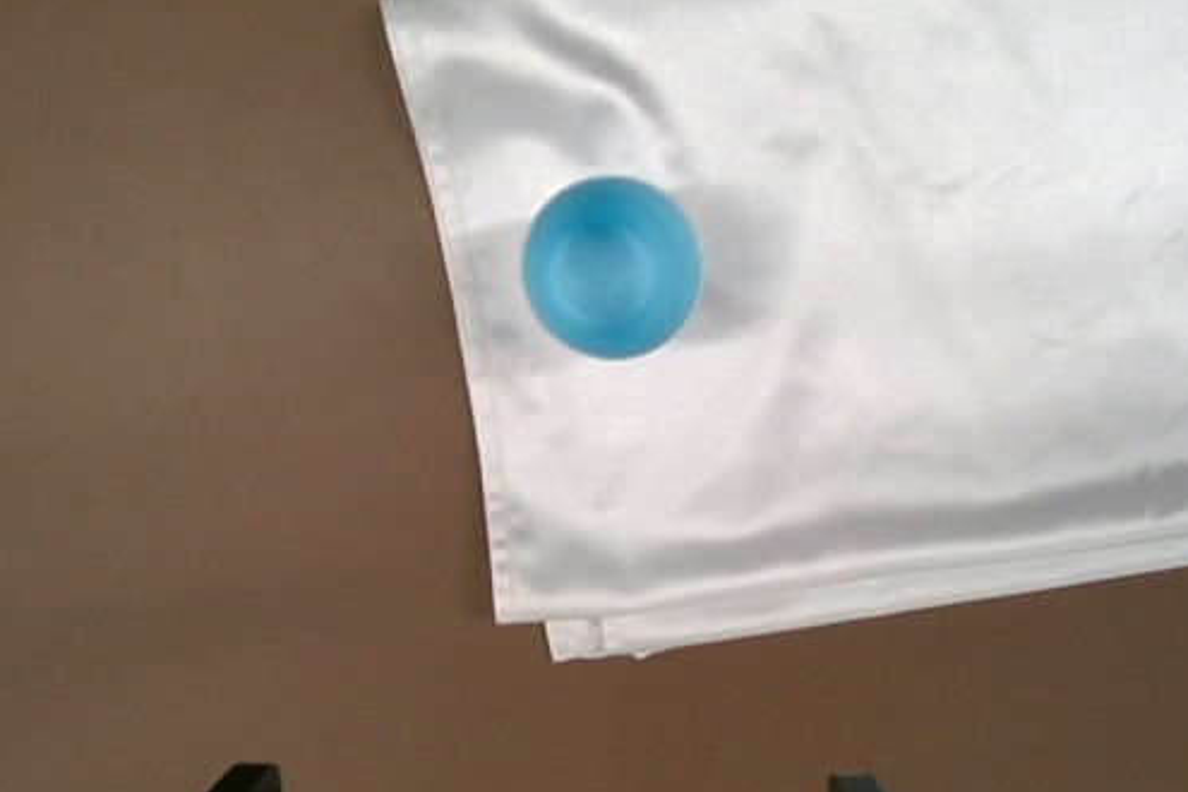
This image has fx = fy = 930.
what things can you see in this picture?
there's a round blue cup or bowl, a shiny white folded cloth, a brown surface, and the dark tips of the gripper.
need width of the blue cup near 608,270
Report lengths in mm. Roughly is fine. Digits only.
75
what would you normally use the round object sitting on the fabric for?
it's normally used for holding food or drink.
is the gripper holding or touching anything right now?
no, the gripper doesn't seem to be holding or touching anything.
